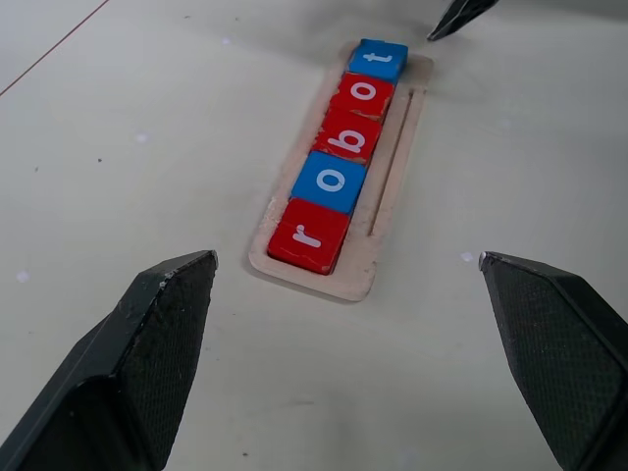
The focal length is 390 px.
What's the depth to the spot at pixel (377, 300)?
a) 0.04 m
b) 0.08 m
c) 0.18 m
c)
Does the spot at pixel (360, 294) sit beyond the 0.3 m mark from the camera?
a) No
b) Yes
a)
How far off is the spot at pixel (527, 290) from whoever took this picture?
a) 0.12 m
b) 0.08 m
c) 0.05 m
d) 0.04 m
b)
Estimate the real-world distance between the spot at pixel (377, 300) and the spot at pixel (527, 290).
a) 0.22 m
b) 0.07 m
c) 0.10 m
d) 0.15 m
c)
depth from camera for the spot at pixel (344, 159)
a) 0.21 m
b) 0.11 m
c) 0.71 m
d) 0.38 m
a)
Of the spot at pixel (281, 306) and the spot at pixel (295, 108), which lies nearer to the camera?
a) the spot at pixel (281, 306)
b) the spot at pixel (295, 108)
a)
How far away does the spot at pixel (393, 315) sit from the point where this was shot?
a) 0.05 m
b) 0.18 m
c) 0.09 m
b)
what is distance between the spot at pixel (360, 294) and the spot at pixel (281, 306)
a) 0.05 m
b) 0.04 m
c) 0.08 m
b)
